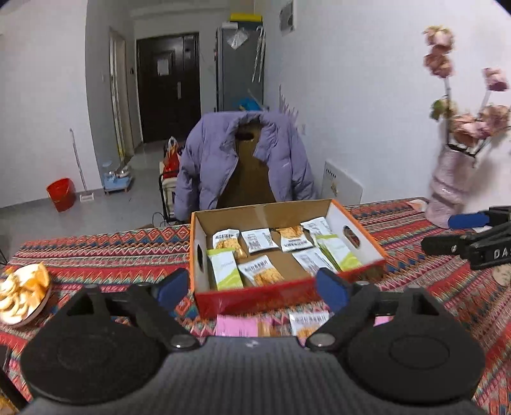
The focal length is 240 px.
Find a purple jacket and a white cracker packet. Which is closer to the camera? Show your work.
Purple jacket: at (210, 157), depth: about 110.7 cm
White cracker packet: at (258, 239), depth: about 51.2 cm
Comparison: 51.2 < 110.7
Answer: white cracker packet
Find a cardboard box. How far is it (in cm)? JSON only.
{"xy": [299, 289], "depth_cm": 34.5}
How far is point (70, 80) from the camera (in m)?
1.635
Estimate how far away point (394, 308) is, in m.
0.081
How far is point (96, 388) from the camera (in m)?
0.033
